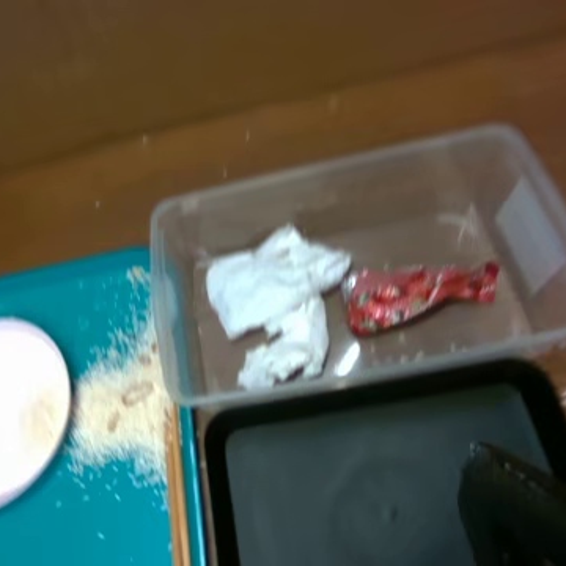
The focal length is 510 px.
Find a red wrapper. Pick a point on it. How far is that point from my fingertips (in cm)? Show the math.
Where the fingertips would meet: at (212, 468), depth ≈ 9.5 cm
Red wrapper: at (387, 296), depth ≈ 44.5 cm
Ahead = object depth - fingertip depth = 44.5 - 9.5 = 35.0 cm
Right of the fingertips ≈ 15.2 cm
Down from the fingertips ≈ -2.1 cm
Distance = √(ahead² + right² + down²) = √(35.0² + 15.2² + (-2.1)²) = 38.2 cm
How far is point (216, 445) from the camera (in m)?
0.43
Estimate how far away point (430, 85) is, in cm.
57.9
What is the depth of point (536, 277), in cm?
41.4
